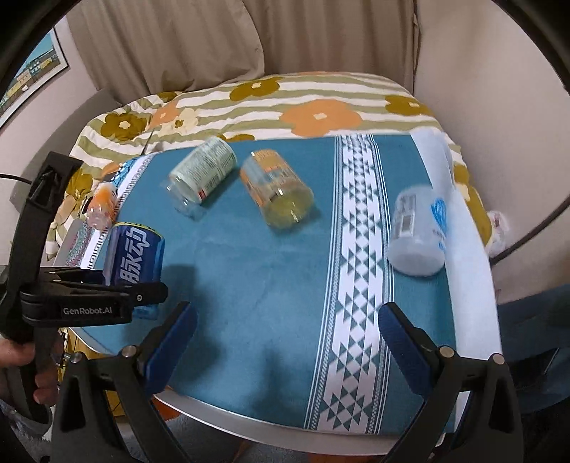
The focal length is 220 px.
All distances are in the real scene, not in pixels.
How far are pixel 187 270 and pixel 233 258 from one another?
63 millimetres

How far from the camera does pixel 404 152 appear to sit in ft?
0.978

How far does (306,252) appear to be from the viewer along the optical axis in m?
0.237

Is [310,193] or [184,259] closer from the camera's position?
[310,193]

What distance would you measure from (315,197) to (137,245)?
0.695 feet

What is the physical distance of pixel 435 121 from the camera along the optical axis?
56.3 cm

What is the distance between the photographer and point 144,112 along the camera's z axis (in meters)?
1.029

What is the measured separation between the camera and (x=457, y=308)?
5.47 inches

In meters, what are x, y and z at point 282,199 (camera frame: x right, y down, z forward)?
(-0.003, -0.044, 0.217)

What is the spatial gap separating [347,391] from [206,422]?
12.9cm

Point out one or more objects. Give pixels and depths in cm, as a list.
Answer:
- flowered bedspread (285, 103): 76.8 cm
- green-and-white cup (201, 176): 26.2 cm
- orange-labelled cup (276, 189): 21.3 cm
- orange cup (102, 207): 28.8 cm

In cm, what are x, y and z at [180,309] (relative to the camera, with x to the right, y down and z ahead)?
(-5.1, 3.3, 9.5)

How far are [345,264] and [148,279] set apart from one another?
19.5cm

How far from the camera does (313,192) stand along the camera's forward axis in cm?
27.8

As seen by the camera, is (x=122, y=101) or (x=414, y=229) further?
(x=122, y=101)

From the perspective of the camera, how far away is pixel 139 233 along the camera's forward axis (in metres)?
0.170

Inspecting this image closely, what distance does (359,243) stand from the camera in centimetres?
23.3

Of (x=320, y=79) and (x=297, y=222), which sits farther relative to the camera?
(x=320, y=79)
